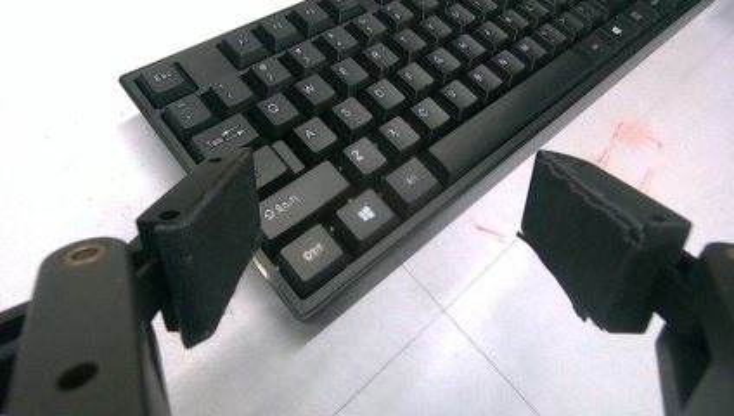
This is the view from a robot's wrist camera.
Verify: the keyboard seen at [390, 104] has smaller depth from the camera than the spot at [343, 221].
Nope
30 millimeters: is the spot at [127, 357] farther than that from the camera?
Yep
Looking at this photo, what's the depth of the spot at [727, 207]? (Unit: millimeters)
It's about 182 millimeters away.
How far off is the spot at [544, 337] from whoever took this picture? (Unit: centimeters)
14.1 centimeters from the camera.
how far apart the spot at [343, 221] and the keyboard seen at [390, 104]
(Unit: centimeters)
Estimated: 5.8 centimeters.
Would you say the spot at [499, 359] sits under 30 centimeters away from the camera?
Yep
